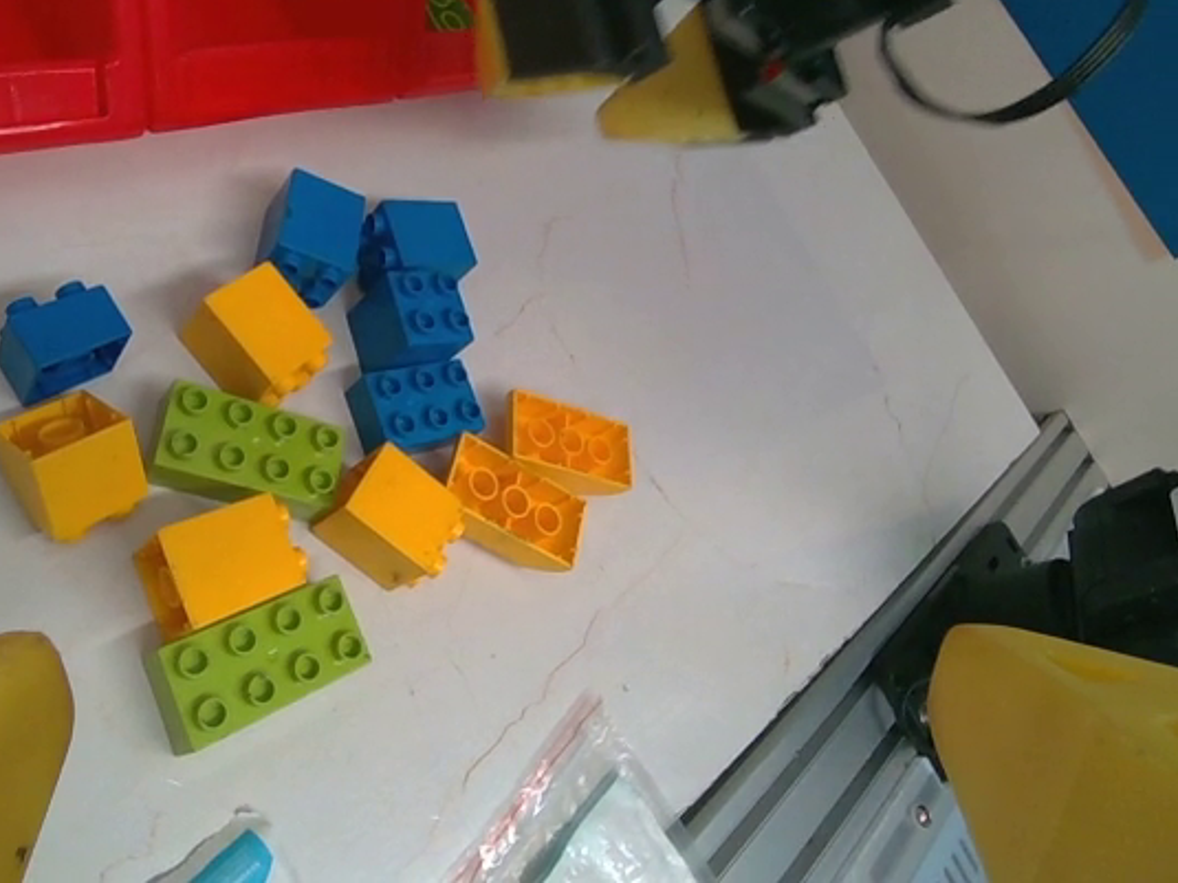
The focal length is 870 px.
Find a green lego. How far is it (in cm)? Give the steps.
Pixel: (245, 668)
Endpoints: (160, 706), (354, 623)
Size in the image = sqrt((354 - 160)**2 + (706 - 623)**2) = 211 px
True size ~ 6.4 cm
Depth = focal length * true size / size in the image = 870 * 6.4 / 211 = 26.4 cm
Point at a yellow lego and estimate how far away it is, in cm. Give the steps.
Pixel: (69, 454)
Endpoints: (16, 492), (133, 434)
Size in the image = sqrt((133 - 16)**2 + (492 - 434)**2) = 131 px
True size ~ 3.7 cm
Depth = focal length * true size / size in the image = 870 * 3.7 / 131 = 24.6 cm
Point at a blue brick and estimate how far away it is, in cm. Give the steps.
Pixel: (64, 342)
Endpoints: (0, 367), (116, 308)
Size in the image = sqrt((116 - 0)**2 + (367 - 308)**2) = 130 px
True size ~ 4.0 cm
Depth = focal length * true size / size in the image = 870 * 4.0 / 130 = 26.8 cm
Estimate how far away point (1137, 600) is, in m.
0.402
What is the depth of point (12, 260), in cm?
29.6
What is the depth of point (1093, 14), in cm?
65.0
